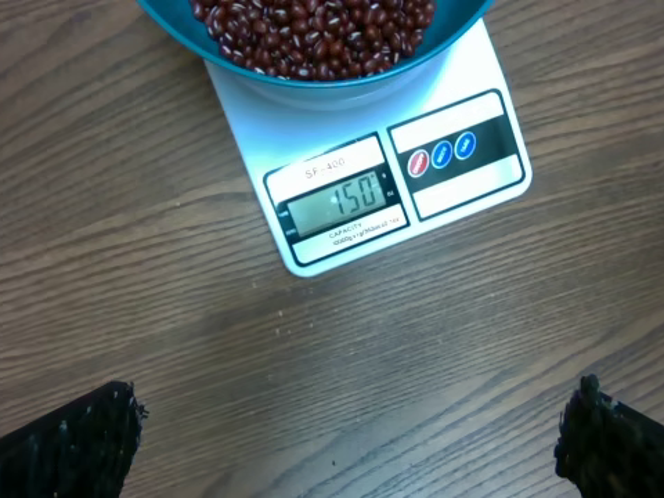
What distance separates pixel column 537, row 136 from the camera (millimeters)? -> 269 millimeters
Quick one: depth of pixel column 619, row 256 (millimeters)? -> 270 millimeters
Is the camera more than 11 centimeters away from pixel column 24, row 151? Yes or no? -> yes
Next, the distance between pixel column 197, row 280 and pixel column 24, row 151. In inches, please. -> 4.9 inches
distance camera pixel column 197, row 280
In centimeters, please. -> 27.0 centimeters
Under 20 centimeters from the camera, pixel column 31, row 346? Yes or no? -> no
